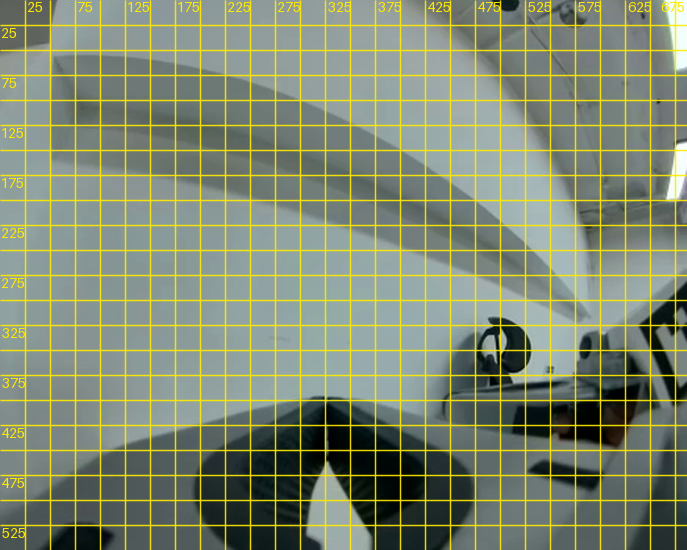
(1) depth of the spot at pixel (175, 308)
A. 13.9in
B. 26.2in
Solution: A.
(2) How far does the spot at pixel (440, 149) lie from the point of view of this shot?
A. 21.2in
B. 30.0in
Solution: A.
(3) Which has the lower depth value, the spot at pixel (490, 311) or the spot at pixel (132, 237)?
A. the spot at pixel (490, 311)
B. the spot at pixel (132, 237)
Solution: B.
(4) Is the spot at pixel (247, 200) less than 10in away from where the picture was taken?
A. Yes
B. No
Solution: B.
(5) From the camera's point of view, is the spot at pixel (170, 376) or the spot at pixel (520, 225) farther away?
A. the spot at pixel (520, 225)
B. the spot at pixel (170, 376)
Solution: A.
